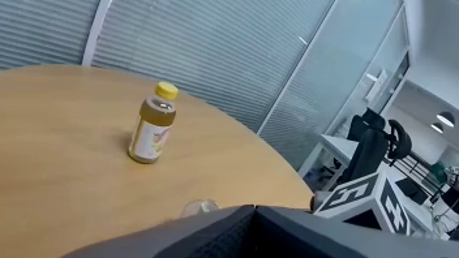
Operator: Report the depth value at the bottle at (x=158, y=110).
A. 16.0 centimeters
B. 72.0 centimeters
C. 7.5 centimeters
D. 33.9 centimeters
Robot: D.
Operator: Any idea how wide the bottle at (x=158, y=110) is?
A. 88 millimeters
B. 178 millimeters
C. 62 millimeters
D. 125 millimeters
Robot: C.
